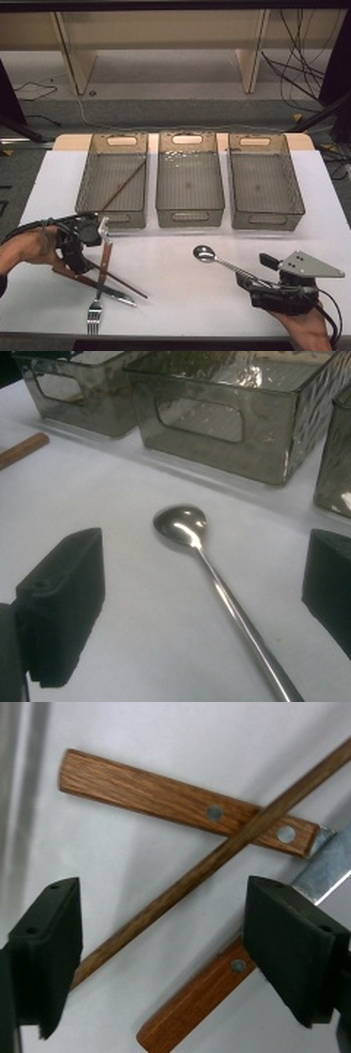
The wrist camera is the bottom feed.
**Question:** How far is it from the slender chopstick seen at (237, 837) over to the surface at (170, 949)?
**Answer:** approx 2.3 inches

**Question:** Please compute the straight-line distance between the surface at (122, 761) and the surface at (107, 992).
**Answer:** 4.2 inches

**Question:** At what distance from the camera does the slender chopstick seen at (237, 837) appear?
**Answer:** Estimated at 4.8 inches.

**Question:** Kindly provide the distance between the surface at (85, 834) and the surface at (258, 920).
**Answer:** Approximately 3.1 inches.

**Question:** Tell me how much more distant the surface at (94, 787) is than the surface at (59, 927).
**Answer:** The gap is 1.8 inches.

